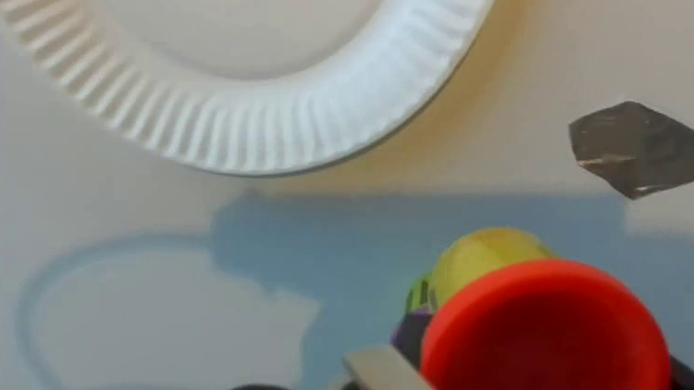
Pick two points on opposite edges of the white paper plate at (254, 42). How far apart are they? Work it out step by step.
Real size ≈ 18.8 cm
Edge pixels: (24, 49), (466, 49)
Size in the image = 466 − 24 = 442 px
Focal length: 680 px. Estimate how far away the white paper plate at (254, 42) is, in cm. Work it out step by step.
Depth = focal length × real size ÷ size in the image = 680 × 18.8 ÷ 442 = 28.9 cm
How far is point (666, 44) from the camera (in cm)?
28.7
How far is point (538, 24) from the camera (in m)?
0.29
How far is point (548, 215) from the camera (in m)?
0.32
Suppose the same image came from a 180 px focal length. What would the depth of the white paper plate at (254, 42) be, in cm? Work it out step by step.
Depth = focal length × real size ÷ size in the image = 180 × 18.8 ÷ 442 = 7.7 cm
